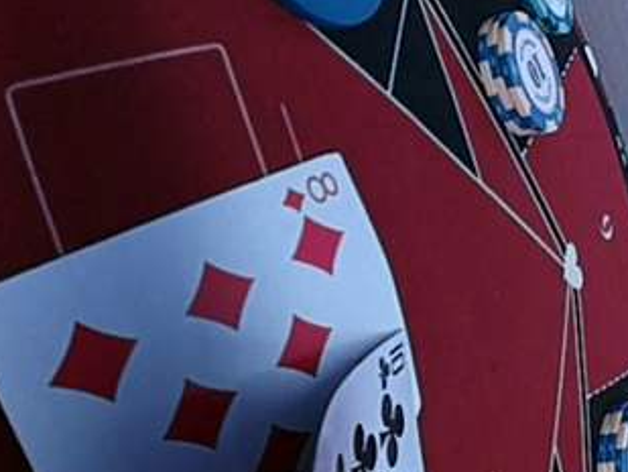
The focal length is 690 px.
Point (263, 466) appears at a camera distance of twelve centimetres.
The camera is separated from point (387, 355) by fourteen centimetres.
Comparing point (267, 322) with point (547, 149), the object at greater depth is point (547, 149).
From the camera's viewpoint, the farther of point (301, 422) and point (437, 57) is point (437, 57).
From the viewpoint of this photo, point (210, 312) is eleven centimetres away.
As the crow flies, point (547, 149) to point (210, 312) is fifteen centimetres.
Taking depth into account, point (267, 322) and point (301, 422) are two centimetres apart.
